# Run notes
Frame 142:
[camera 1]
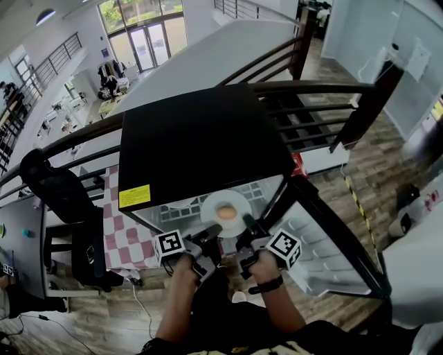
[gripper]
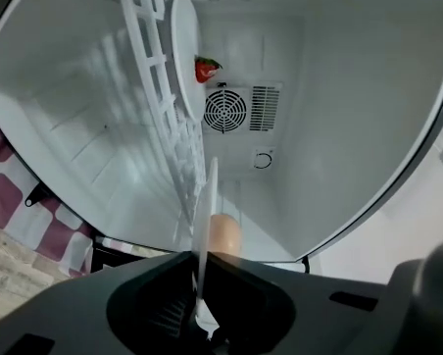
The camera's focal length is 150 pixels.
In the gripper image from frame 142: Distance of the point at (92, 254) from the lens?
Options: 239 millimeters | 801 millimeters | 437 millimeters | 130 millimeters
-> 239 millimeters
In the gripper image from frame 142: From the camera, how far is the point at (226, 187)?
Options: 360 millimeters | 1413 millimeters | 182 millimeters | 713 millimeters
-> 360 millimeters
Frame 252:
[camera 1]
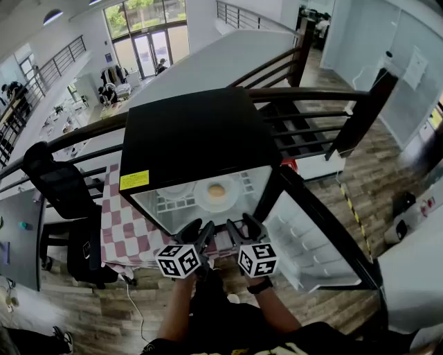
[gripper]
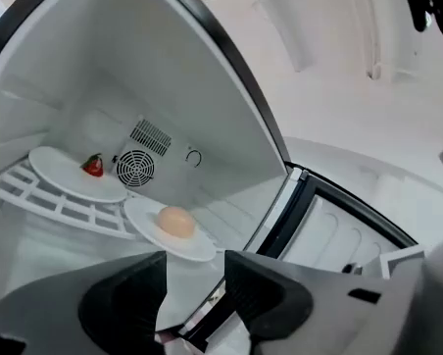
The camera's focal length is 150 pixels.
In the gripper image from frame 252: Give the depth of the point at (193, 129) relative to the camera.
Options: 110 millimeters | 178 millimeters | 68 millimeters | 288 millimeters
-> 288 millimeters
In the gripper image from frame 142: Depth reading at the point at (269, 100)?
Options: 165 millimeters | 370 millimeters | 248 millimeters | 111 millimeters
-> 248 millimeters
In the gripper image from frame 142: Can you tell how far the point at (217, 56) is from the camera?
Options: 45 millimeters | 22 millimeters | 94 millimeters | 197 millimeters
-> 197 millimeters
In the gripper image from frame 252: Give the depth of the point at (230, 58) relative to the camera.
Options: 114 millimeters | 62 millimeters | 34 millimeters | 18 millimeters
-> 114 millimeters
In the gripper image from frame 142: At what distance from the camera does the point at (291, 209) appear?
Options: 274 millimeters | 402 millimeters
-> 274 millimeters
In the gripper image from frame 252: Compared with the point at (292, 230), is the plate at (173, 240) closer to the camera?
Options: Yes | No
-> Yes
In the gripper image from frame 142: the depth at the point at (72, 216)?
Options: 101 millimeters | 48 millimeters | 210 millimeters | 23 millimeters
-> 210 millimeters
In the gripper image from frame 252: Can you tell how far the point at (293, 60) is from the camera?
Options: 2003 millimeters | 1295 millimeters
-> 2003 millimeters
